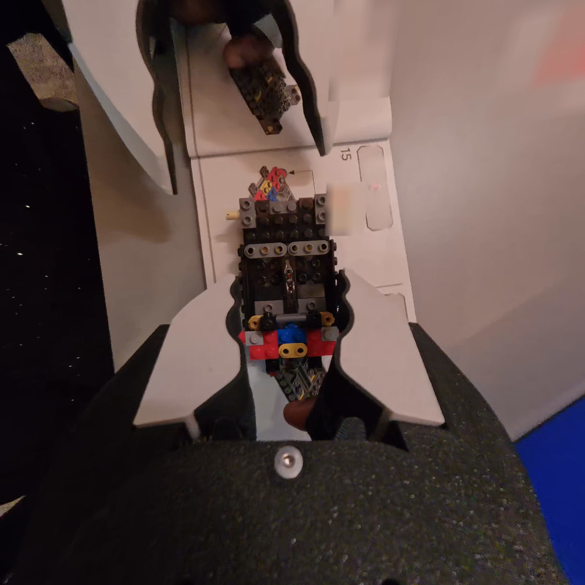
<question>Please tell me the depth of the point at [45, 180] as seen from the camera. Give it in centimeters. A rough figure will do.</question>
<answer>16 centimeters.</answer>
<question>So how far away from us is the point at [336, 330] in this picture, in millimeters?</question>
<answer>135 millimeters.</answer>
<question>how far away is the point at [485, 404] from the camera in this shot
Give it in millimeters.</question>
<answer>64 millimeters.</answer>
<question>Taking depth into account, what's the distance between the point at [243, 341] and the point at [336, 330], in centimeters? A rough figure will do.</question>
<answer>5 centimeters.</answer>
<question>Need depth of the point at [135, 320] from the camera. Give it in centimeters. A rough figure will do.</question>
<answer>15 centimeters.</answer>
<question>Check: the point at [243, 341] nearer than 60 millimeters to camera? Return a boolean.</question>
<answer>False</answer>
